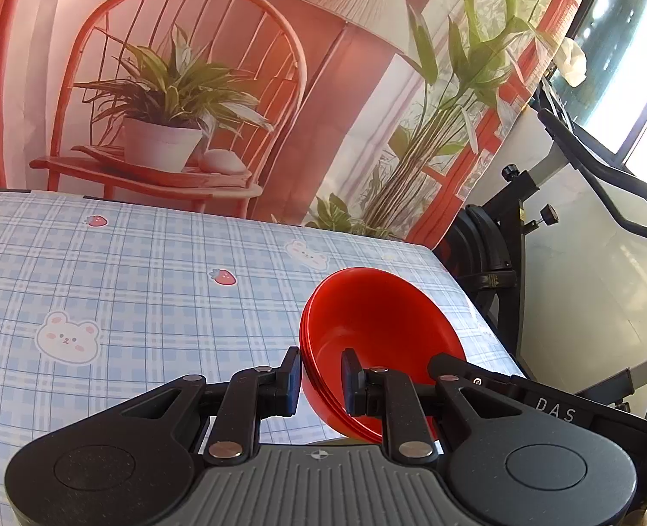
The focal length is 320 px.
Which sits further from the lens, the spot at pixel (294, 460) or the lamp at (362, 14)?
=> lamp at (362, 14)
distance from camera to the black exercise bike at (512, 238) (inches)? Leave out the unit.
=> 29.8
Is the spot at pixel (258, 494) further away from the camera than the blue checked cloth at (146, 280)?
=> no
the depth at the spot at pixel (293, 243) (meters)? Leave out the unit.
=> 0.466
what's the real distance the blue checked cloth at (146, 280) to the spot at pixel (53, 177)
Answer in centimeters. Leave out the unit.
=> 37.3
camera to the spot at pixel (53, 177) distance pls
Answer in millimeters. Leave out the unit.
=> 418
